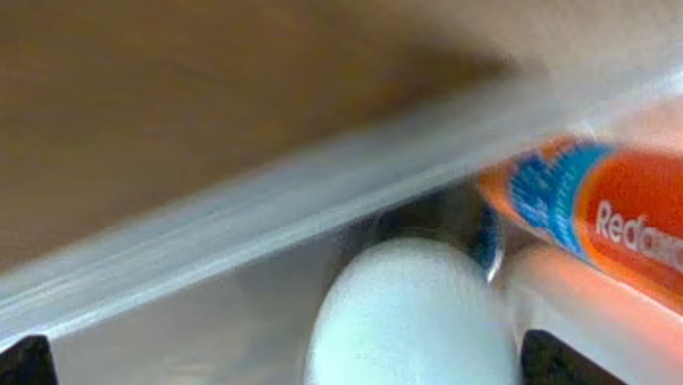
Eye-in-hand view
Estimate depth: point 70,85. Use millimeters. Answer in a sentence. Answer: Point 70,85 appears at a camera distance of 192mm.
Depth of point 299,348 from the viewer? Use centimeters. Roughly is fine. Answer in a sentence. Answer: The distance between the lens and point 299,348 is 22cm.
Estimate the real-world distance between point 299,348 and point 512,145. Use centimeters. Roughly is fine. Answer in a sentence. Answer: The straight-line distance between point 299,348 and point 512,145 is 10cm.
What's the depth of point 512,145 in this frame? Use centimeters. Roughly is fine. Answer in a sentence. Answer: Point 512,145 appears at a camera distance of 21cm.
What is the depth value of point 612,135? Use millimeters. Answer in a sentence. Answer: The distance from the camera to point 612,135 is 212mm.
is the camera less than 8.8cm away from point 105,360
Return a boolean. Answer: False
